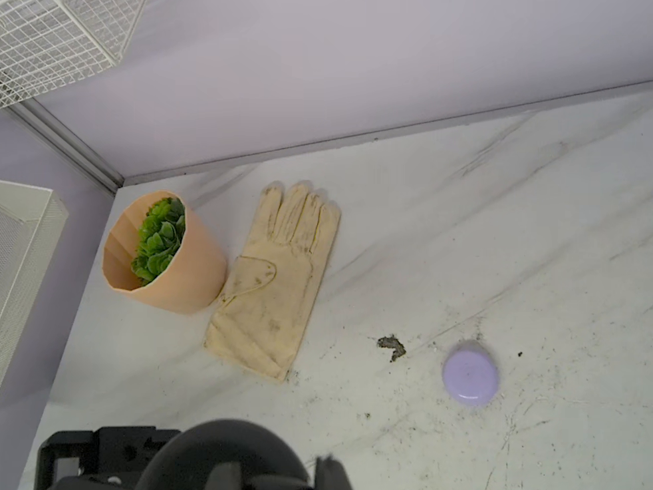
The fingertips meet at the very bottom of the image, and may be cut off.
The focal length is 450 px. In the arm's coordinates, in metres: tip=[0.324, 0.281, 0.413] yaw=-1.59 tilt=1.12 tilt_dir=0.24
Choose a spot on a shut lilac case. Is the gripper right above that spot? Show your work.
Shut lilac case: at (470, 374)
Spot straight below the gripper: (268, 484)
Error right in the image ≈ 0.019 m
Error up in the image ≈ 0.117 m
Image right, in the arm's axes = (cos(yaw), sin(yaw)) = (cos(-1.59), sin(-1.59)) = (-0.019, -1.000)
Image up, in the arm's axes = (-sin(yaw), cos(yaw)) = (1.000, -0.019)
Move = error right × image right + error up × image up = 0.019 × (-0.019, -1.000) + 0.117 × (1.000, -0.019) = (0.117, -0.021) m
New position = tip + move = (0.324, 0.281) + (0.117, -0.021) = (0.441, 0.260) m
Length of the move = √(0.117² + (-0.021)²) = 0.119 m
Lined up (within 0.02 m)? 0.119 ≥ 0.02, so no
